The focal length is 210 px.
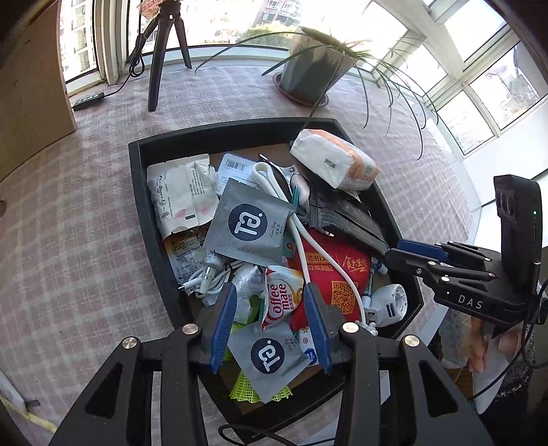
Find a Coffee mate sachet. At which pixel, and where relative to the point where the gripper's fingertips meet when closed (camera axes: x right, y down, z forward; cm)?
[279,302], offset (0.8, 3.0, 5.7)

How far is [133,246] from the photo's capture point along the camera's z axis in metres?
0.198

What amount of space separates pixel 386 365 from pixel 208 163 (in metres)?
0.231

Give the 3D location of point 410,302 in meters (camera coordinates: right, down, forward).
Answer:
(0.227, 0.114, 0.275)

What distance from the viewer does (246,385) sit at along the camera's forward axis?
0.516 ft

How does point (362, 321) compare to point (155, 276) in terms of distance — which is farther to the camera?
point (362, 321)

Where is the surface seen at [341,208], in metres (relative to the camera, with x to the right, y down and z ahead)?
(0.082, -0.027, 0.235)

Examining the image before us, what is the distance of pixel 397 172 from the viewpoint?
41.7 centimetres

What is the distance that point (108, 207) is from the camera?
198mm

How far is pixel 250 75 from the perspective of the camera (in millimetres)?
354

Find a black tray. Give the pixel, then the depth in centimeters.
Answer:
(137,192), 17.3 centimeters

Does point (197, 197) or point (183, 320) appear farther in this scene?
point (197, 197)

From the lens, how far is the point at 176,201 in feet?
0.623

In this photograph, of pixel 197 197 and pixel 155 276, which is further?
pixel 197 197

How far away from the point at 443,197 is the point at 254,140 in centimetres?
61.9

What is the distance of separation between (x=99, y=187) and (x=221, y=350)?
10.03 inches

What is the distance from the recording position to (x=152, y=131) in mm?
245

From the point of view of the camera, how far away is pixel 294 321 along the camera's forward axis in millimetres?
199

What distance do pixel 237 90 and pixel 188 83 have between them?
9.5 centimetres
